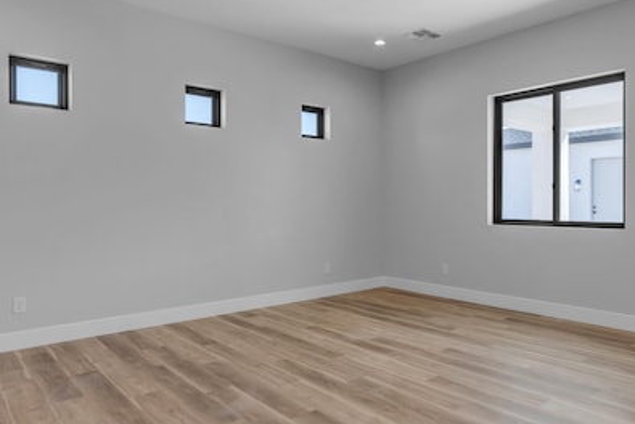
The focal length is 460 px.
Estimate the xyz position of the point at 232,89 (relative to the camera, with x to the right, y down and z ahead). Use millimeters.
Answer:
(-903, -1367, 5287)

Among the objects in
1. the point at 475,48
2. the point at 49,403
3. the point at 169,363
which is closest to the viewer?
the point at 49,403

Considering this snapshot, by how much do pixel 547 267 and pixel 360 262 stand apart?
2560mm

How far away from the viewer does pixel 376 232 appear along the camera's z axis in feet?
21.6

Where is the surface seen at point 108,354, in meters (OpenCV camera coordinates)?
(-1.60, 1.12, 3.95)

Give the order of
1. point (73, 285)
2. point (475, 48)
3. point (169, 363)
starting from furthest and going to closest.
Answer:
1. point (475, 48)
2. point (73, 285)
3. point (169, 363)

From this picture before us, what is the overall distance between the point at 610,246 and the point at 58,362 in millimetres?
4744

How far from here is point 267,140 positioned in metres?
5.54

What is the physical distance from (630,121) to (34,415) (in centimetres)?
494

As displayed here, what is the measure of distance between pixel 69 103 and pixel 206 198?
4.83ft

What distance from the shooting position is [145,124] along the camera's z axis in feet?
15.7

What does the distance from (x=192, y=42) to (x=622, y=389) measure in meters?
4.91

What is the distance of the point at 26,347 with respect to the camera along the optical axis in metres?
4.23

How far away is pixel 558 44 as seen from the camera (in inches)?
174

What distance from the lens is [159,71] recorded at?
16.0 feet

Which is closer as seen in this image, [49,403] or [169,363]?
[49,403]

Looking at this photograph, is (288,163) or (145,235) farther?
(288,163)

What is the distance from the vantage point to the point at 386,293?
6066 mm

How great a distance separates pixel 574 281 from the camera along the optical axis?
169 inches

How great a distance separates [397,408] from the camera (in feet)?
8.57

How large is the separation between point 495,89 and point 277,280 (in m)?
3.41

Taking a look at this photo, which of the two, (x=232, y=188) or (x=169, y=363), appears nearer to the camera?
(x=169, y=363)

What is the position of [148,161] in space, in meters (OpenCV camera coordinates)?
(-1.61, -0.50, 4.82)
